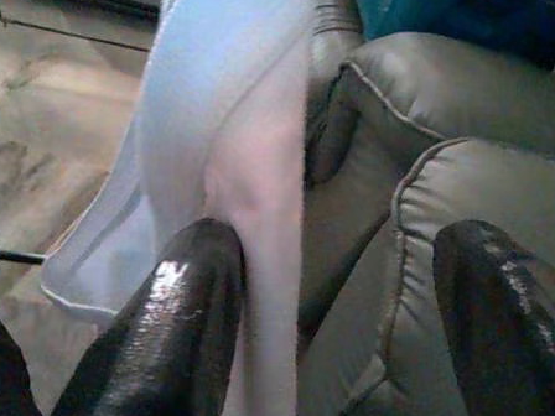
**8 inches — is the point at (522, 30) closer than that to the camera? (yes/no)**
no

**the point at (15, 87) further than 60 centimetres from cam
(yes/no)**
yes

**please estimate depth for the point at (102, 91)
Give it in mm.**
roughly 1050 millimetres

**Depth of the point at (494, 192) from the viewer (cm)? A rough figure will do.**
roughly 32 centimetres

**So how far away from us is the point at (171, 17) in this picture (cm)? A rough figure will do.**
roughly 9 centimetres

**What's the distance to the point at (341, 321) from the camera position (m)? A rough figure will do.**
roughly 0.43 metres

